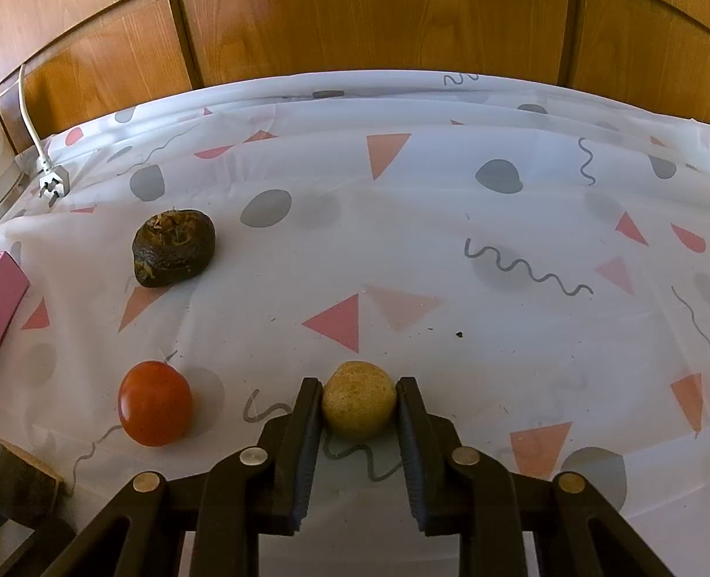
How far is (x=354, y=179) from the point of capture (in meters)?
0.200

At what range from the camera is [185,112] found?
301 mm

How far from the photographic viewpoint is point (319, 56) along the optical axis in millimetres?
288

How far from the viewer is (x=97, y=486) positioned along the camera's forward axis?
9.4 centimetres

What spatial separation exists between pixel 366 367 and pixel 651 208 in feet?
0.739

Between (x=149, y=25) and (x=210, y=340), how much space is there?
1.148 feet

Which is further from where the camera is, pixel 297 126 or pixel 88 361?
pixel 297 126

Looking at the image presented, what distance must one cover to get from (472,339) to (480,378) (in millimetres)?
17

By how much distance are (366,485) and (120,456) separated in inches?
3.69

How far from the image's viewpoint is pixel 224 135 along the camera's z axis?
10.28 inches

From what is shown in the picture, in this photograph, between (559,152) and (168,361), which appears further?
(559,152)

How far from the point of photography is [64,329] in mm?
144

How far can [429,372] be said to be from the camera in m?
0.126

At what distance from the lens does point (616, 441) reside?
0.096 meters

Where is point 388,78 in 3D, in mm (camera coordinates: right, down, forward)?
(30, -190, 282)

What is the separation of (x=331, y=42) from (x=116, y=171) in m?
0.230

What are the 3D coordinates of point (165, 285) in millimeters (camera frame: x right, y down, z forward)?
(-93, -2, 159)

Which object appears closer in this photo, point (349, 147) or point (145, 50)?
point (349, 147)

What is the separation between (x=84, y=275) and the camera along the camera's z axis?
0.169 m

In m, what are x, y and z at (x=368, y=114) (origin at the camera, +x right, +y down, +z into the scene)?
(0.010, -0.138, 0.259)

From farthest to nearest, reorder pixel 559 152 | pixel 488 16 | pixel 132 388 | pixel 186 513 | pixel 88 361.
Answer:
pixel 488 16 > pixel 559 152 > pixel 88 361 > pixel 132 388 > pixel 186 513

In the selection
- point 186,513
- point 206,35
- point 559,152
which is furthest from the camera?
point 206,35

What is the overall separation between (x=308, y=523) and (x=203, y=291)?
11.3cm
